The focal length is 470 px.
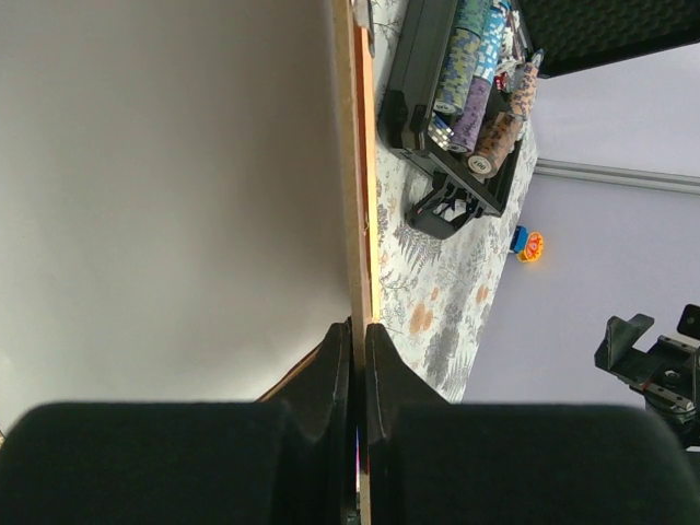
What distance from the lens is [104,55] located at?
0.722ft

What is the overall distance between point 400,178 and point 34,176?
35.5cm

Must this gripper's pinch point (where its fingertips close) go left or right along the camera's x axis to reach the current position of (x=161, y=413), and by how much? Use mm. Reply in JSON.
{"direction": "left", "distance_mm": 17}

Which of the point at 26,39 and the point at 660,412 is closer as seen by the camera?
the point at 26,39

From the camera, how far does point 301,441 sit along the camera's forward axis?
42 mm

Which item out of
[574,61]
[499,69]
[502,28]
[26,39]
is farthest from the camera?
[574,61]

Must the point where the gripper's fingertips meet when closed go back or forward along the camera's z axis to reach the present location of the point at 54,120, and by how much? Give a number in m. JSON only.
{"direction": "forward", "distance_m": 0.061}

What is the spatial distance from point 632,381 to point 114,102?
592 mm

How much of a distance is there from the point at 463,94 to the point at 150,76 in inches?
11.07

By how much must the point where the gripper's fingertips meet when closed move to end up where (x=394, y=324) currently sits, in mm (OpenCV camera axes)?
(51, 55, 423)

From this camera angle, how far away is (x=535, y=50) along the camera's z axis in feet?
2.04

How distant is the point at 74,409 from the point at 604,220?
110.7 cm

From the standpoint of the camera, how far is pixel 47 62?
0.669 ft

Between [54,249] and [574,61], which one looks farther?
[574,61]

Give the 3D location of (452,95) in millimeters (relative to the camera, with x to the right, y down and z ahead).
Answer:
(92, -149, 418)

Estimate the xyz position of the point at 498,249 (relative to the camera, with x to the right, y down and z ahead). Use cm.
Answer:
(29.2, -2.5, 91.5)

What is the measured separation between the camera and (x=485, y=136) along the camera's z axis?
19.82 inches

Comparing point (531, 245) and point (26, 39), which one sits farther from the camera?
point (531, 245)

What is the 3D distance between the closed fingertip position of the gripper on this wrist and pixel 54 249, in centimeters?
16.1

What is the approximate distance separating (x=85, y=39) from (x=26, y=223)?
0.09 m

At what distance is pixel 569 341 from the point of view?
94.5 centimetres

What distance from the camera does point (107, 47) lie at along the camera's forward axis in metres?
0.22

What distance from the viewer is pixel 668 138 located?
828mm

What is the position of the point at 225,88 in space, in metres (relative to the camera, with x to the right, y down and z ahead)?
(-0.072, -0.101, 0.276)

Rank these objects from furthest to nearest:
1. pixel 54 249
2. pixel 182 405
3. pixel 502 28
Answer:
pixel 502 28
pixel 54 249
pixel 182 405

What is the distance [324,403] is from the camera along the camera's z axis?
81 millimetres
